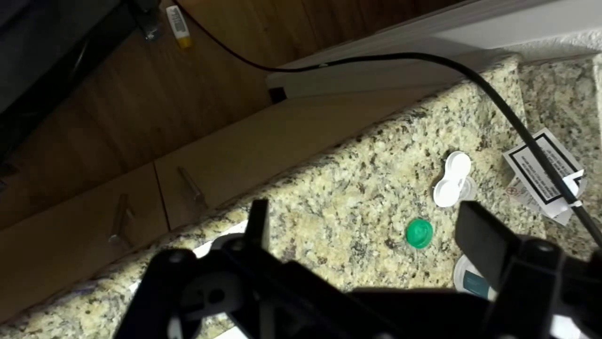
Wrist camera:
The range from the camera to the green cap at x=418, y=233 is 38.8 centimetres.
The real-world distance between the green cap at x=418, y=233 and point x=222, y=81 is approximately 94.7 centimetres.
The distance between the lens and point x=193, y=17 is 109.4 centimetres.
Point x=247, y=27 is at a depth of 116.5 centimetres.
